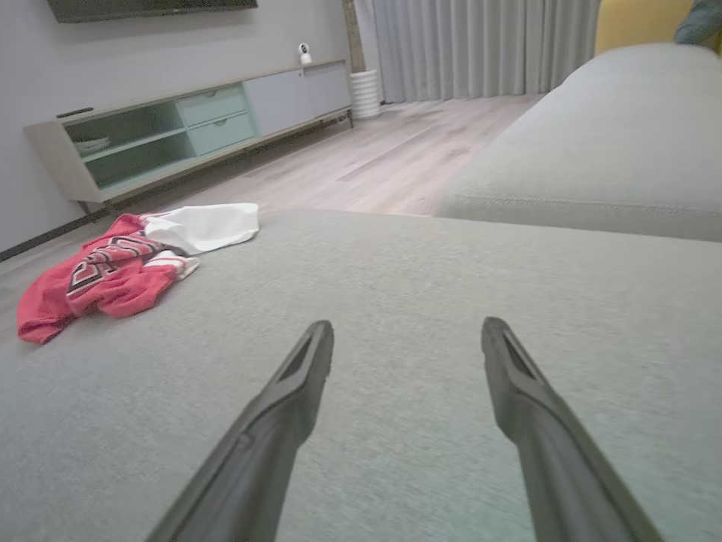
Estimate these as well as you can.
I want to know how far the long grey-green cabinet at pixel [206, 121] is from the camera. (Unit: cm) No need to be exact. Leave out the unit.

219

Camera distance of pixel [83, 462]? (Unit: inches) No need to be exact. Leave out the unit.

9

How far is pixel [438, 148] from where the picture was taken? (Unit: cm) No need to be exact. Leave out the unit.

216

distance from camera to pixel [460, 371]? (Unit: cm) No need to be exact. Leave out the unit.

20

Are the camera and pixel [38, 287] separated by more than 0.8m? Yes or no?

No.

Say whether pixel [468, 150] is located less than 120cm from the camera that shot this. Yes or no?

No.

